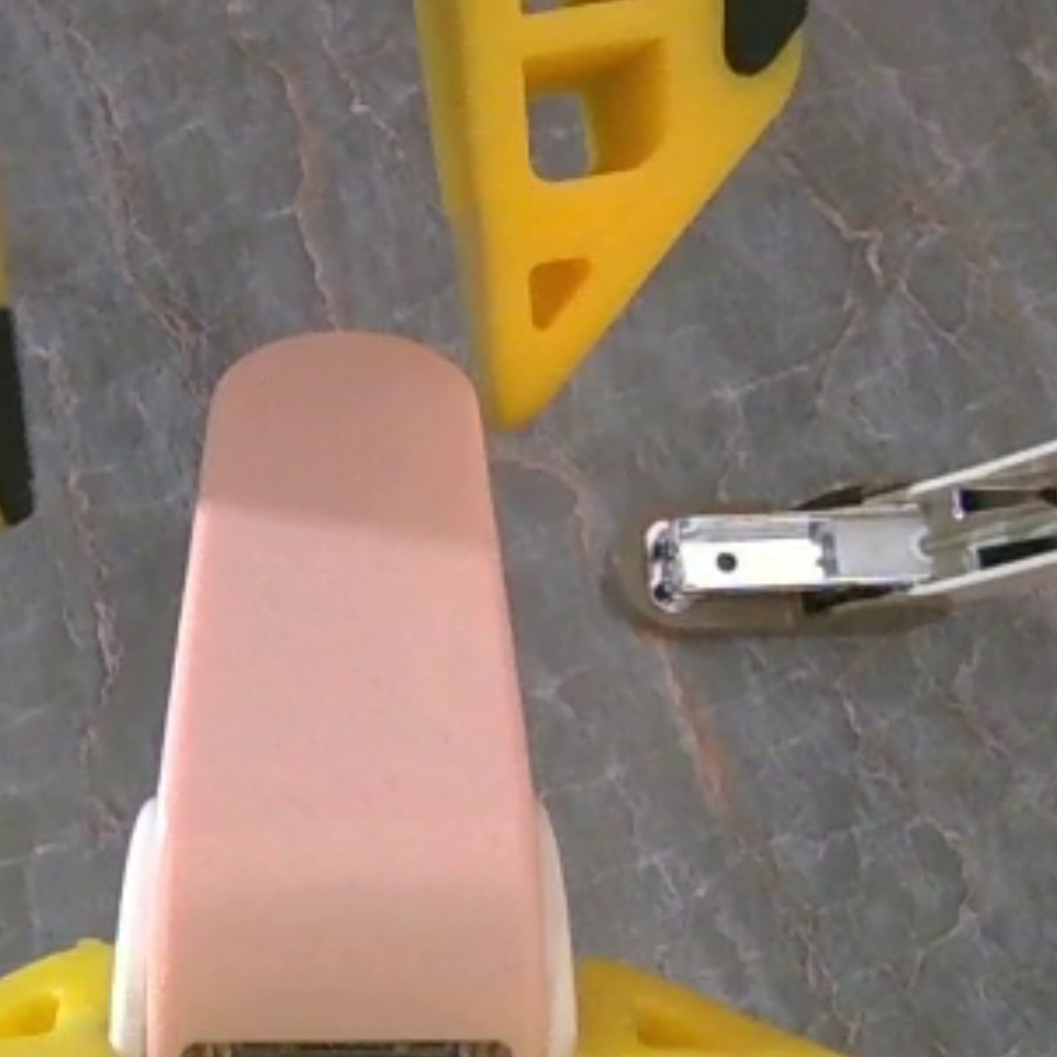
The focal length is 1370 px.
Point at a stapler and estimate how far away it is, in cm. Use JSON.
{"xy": [334, 677], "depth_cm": 8.6}
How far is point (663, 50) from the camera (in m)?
0.104
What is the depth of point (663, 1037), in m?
0.082
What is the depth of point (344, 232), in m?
0.311
